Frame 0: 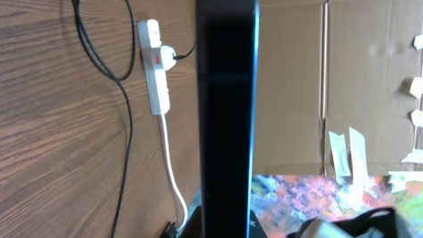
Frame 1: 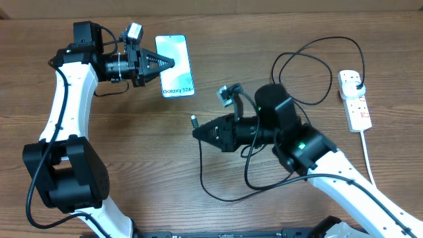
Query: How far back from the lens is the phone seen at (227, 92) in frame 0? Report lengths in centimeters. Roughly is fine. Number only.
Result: 5
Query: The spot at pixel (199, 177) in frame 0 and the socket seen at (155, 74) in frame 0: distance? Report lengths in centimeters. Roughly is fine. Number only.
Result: 49
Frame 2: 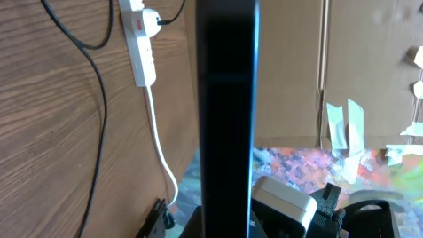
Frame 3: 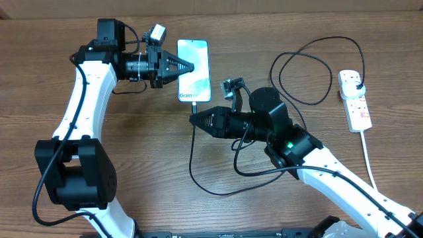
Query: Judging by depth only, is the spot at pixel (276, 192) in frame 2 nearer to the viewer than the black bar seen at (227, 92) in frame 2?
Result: no
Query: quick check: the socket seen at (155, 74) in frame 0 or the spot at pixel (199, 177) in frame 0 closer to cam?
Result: socket seen at (155, 74) in frame 0
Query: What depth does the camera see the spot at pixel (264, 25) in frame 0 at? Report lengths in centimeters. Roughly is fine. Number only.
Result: 94
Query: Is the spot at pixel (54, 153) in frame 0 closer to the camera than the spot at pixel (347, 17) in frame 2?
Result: yes
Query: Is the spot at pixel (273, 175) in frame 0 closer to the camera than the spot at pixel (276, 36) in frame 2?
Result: no
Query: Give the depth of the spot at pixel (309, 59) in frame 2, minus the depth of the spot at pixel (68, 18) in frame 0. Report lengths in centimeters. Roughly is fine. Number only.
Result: 49
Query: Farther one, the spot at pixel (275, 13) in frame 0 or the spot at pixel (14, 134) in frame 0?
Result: spot at pixel (275, 13) in frame 0
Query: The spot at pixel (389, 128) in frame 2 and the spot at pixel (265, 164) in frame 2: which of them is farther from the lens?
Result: spot at pixel (265, 164) in frame 2
